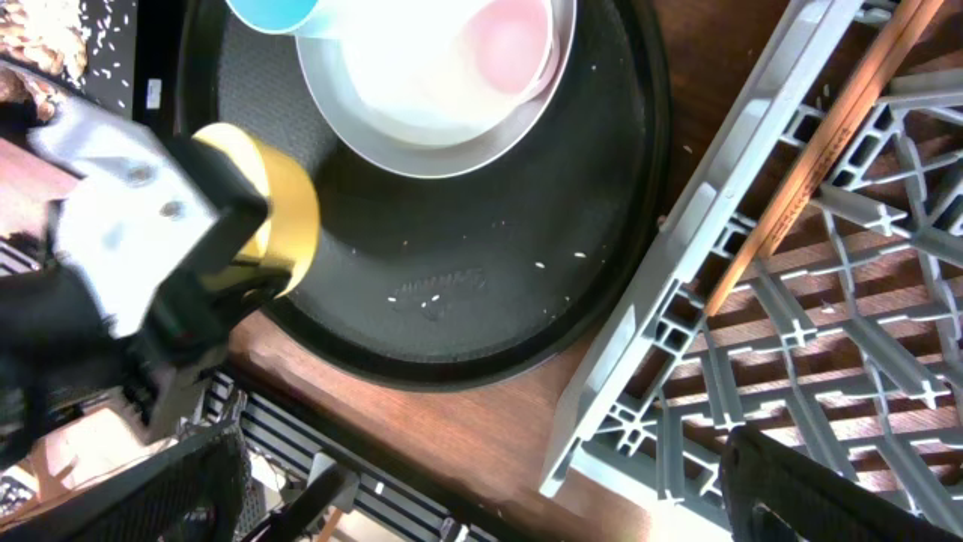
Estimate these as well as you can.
Prompt: Right or left: which way to slide the gripper toward the grey plate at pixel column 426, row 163?
1: right
2: left
Response: 2

Prompt: Along the gripper's pointing direction, would the grey plate lie beyond a 10 centimetres advance?
1: Yes
2: No
Response: 1

